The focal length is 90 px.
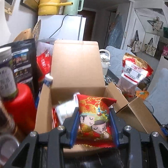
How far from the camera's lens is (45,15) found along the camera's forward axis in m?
0.705

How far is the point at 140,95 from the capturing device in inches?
54.34

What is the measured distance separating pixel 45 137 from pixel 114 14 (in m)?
3.275

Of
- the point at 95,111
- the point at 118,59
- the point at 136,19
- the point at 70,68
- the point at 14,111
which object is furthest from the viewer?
the point at 136,19

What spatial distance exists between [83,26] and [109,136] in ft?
3.431

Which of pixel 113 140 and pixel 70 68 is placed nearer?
pixel 113 140

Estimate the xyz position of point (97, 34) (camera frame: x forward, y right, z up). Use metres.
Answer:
(3.258, 0.473, 1.920)

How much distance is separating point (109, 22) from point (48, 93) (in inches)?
125.00

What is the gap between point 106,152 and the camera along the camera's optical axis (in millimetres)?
240

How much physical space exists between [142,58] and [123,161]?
2453mm

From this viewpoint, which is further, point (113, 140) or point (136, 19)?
point (136, 19)

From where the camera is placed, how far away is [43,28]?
0.782 meters

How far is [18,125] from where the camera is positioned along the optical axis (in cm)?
20.7

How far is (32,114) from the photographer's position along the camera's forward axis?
24.3cm

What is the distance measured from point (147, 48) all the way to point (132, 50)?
1.956 feet

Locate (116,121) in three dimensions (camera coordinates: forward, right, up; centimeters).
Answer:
(8.7, 3.3, -3.8)

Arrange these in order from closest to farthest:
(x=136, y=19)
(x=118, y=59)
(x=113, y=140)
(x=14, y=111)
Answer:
(x=113, y=140) < (x=14, y=111) < (x=118, y=59) < (x=136, y=19)

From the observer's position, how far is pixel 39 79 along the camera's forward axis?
1.133 ft

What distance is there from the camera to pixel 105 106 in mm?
106

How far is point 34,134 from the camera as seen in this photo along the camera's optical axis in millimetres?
68

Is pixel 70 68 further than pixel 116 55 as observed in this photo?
No

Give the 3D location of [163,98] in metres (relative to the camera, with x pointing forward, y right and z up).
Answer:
(0.551, 0.630, -0.117)

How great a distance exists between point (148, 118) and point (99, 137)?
0.083 metres
